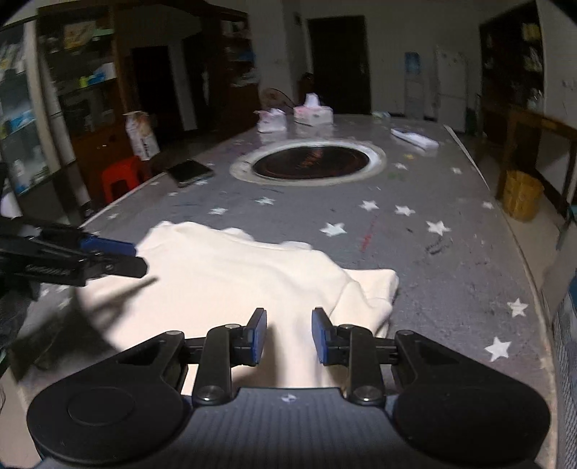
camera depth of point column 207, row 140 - 3.91 m
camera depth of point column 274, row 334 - 0.15 m
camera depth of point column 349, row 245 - 0.26 m
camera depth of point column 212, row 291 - 0.19 m
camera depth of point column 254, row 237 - 0.29 m
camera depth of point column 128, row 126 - 1.80 m
